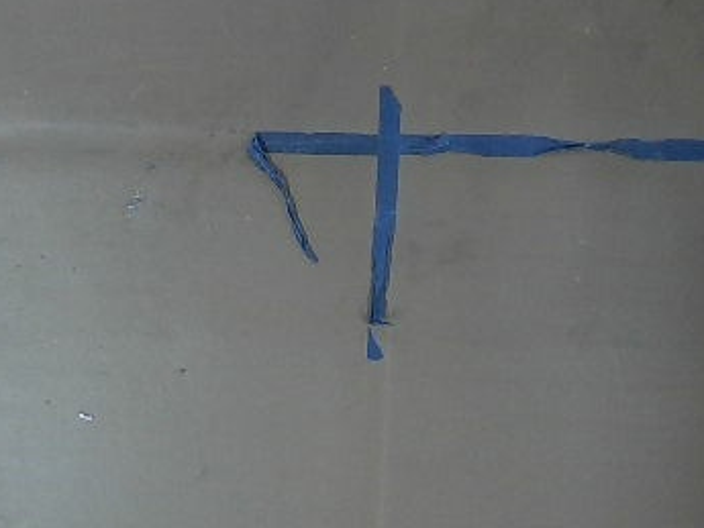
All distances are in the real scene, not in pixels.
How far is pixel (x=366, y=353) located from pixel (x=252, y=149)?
approx 11.2 cm
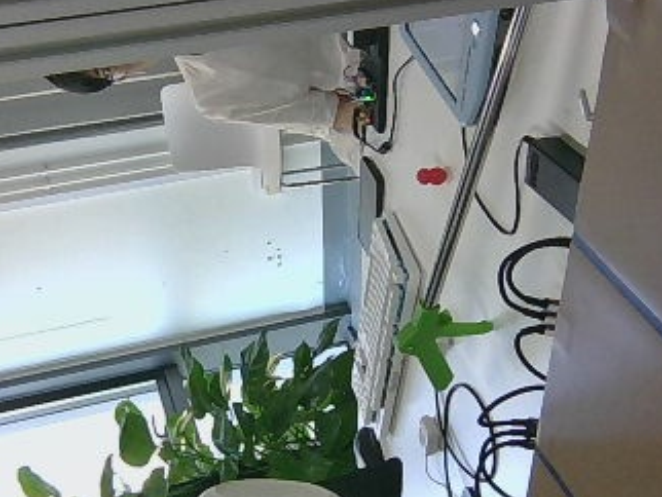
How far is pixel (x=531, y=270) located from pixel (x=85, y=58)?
approx 56.8 cm
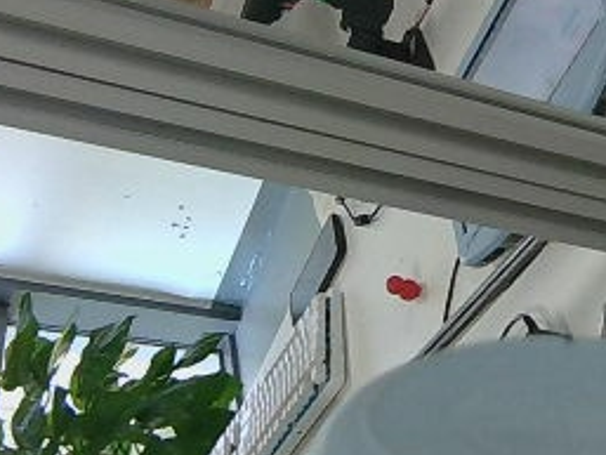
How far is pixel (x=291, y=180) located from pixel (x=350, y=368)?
approx 77.0 cm
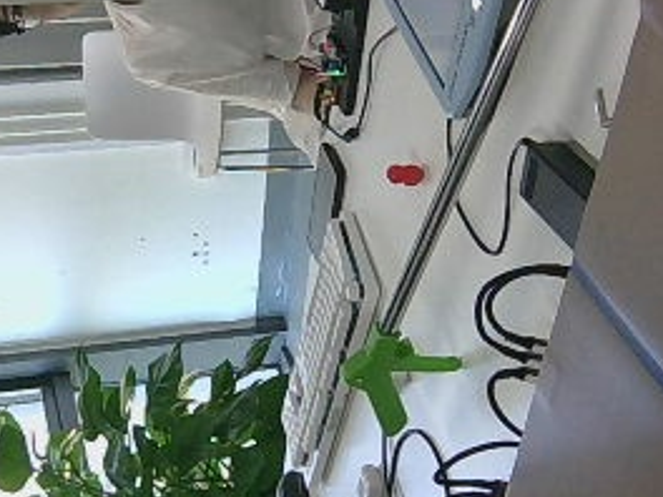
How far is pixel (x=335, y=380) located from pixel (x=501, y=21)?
approx 62.4 cm
